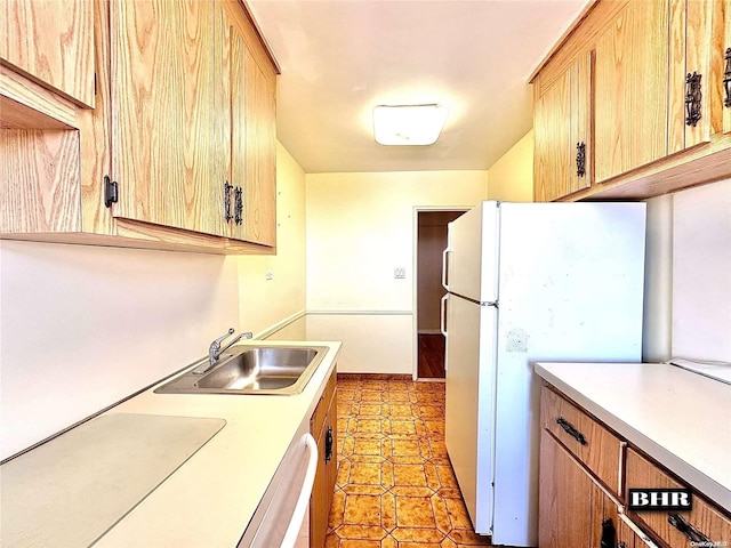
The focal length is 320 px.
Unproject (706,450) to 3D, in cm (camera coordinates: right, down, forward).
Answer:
(76, 39, 72)

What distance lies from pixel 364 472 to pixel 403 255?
219cm

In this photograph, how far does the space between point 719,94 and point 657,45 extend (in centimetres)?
29

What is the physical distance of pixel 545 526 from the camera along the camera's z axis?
1.28 metres

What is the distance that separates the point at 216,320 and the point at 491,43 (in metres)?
1.88

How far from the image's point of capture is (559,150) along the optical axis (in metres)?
1.54

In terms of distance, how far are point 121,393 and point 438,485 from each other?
5.74 ft

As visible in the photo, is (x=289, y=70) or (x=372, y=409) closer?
(x=289, y=70)

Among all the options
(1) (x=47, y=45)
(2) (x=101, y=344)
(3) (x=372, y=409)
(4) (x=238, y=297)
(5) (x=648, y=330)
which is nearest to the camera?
(1) (x=47, y=45)

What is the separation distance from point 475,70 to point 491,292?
3.86 feet

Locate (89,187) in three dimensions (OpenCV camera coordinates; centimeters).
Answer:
(-53, -16, 61)

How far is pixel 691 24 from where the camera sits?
0.87 m

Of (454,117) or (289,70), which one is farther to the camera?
(454,117)

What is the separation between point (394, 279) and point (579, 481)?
2659 mm

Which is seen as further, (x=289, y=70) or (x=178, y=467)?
(x=289, y=70)

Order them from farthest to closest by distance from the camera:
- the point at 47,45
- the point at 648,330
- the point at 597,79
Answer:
the point at 648,330 → the point at 597,79 → the point at 47,45

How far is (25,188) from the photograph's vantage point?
0.60 metres

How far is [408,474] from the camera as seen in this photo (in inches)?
79.5

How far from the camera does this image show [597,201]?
60.4 inches

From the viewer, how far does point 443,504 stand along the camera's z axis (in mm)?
1780

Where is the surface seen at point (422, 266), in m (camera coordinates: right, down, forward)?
(1.10, -0.14, 6.25)

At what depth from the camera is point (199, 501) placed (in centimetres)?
61

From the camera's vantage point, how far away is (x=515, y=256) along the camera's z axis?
1391 millimetres
